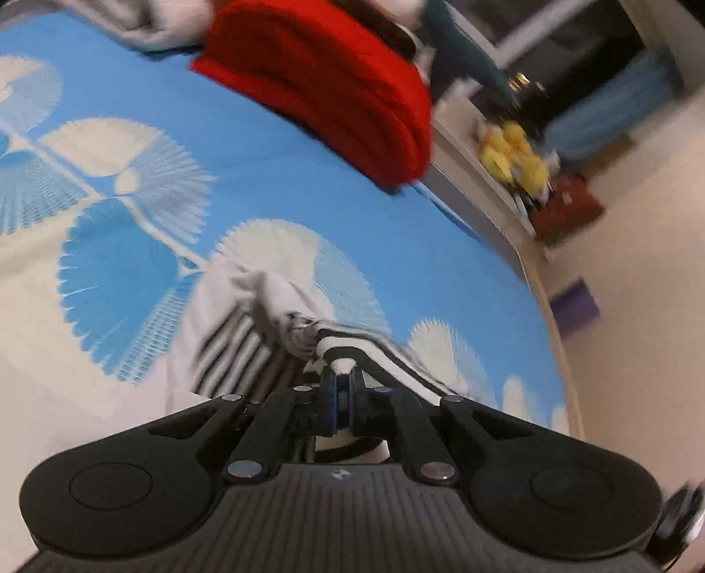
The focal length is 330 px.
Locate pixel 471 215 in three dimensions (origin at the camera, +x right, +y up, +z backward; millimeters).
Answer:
(452, 286, -1095)

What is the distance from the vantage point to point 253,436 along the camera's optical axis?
72mm

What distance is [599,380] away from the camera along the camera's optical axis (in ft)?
3.550

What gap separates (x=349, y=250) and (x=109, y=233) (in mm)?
356

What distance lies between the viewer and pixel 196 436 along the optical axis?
6.9 centimetres

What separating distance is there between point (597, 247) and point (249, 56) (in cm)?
164.0

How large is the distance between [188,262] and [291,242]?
161mm

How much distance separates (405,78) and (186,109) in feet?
1.418

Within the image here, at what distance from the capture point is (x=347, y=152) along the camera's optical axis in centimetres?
66.7

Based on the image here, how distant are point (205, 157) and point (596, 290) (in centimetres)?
169.5

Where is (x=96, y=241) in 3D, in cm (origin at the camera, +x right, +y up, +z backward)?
(-24.6, 5.3, -25.3)

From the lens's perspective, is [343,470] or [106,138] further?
[106,138]

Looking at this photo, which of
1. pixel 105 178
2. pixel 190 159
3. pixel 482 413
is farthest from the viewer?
pixel 190 159

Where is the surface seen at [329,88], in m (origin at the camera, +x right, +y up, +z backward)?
(-0.030, 0.399, -0.546)

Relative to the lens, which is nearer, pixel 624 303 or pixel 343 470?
pixel 343 470

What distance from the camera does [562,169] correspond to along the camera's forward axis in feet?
4.932

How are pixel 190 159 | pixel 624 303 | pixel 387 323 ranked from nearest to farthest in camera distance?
1. pixel 190 159
2. pixel 387 323
3. pixel 624 303

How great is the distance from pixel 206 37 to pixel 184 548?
745mm

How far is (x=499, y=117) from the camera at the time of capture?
165.7 cm

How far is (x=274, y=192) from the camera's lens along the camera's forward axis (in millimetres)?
476

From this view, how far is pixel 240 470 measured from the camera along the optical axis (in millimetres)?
58

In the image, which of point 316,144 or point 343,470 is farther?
point 316,144

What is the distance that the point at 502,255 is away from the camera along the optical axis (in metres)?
1.129
